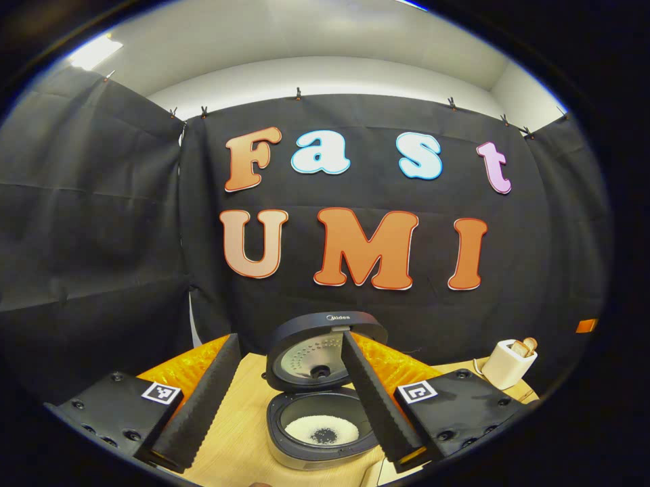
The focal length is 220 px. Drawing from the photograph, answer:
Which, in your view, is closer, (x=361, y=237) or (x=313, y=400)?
(x=313, y=400)

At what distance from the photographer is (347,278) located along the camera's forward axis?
80.1 centimetres

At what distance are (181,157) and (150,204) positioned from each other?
15.18 inches

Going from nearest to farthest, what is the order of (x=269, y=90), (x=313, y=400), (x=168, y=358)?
(x=313, y=400)
(x=168, y=358)
(x=269, y=90)

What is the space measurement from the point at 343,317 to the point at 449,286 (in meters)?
0.623

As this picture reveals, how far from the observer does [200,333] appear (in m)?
0.927

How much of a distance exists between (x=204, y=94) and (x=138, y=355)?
1645 millimetres

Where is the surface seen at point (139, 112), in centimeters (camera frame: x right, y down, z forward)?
(-81.0, -71.8, 53.0)

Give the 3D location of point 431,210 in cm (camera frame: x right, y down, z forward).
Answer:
(41.7, -14.2, 75.8)

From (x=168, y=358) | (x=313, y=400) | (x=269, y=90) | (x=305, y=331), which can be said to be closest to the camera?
(x=305, y=331)

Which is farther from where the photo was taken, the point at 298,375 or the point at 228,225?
the point at 228,225

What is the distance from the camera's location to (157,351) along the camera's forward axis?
2.041 ft

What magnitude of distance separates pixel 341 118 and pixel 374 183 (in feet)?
1.254

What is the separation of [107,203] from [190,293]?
658 millimetres

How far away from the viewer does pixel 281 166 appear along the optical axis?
83.8cm

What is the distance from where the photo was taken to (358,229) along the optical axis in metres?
0.788

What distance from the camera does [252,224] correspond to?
859mm

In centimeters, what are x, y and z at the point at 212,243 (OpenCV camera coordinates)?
(-52.8, -0.3, 92.6)

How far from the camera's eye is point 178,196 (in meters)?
0.896

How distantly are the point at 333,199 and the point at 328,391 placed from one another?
2.322ft

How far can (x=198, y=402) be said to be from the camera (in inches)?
2.19

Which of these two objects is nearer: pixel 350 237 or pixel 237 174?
pixel 350 237

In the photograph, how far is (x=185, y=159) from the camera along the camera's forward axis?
89.3 cm
